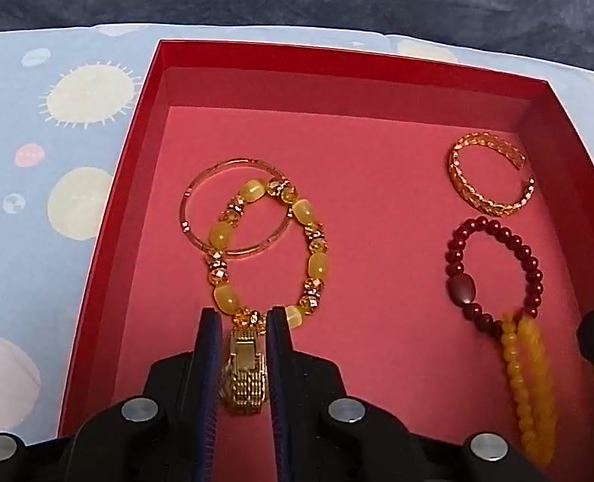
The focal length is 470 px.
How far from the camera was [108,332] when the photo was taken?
17.3 cm

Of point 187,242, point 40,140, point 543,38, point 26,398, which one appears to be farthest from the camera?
point 543,38

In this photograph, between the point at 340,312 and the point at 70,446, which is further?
the point at 340,312

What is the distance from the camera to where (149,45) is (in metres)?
0.306

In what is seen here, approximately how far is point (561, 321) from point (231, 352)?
173mm

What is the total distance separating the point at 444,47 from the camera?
34.8cm

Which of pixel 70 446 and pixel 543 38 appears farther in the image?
pixel 543 38

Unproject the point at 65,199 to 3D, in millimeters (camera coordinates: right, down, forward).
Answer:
(-124, -21, 226)

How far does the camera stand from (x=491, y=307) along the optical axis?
0.727 ft

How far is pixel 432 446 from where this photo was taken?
0.240 ft

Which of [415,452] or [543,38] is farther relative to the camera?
[543,38]

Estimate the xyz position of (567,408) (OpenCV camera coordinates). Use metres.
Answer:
(0.138, 0.086, 0.195)

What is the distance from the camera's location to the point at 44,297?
0.196m

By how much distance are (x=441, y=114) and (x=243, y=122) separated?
12.6 centimetres

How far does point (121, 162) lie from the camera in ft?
0.594

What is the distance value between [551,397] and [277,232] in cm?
16.1

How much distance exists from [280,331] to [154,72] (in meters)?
0.171

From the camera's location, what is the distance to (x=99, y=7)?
25.07 inches

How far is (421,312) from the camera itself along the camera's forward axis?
0.216 m

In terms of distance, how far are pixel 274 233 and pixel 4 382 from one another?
0.148m

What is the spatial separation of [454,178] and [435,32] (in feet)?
1.928

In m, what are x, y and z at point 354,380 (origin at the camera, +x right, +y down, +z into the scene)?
(0.026, 0.061, 0.196)

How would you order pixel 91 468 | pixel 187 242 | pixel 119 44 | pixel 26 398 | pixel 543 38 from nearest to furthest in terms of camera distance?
pixel 91 468 → pixel 26 398 → pixel 187 242 → pixel 119 44 → pixel 543 38
